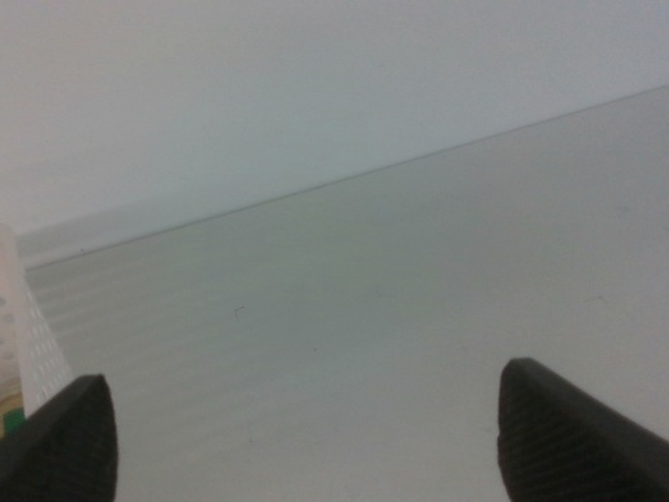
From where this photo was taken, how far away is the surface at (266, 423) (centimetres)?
42.7 centimetres
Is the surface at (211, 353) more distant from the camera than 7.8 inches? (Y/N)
Y
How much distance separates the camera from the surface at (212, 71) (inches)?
19.5 inches
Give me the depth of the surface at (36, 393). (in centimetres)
30.6 centimetres
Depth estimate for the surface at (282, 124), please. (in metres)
0.550 metres
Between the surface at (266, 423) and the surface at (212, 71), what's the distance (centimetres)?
27.3 centimetres
